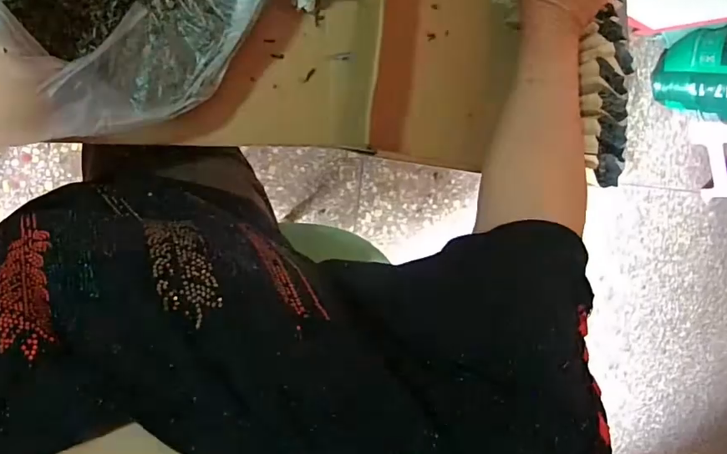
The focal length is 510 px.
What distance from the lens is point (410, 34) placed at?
0.453 meters

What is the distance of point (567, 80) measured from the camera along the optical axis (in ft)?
1.277

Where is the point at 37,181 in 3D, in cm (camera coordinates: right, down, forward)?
(-59.1, -6.3, 79.9)

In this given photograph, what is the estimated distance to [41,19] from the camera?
284mm

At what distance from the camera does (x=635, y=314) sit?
5.167 ft

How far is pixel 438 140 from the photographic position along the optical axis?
1.578 feet

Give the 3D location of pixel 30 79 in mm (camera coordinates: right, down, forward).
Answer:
(-223, -93, 282)

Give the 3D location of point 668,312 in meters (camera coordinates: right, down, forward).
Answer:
(1.153, 0.369, 1.678)

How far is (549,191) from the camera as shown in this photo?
359mm

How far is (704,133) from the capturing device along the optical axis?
5.092ft

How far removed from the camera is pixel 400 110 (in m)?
0.460

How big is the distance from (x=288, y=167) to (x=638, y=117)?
1.149 meters

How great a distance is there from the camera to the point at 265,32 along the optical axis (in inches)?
15.78
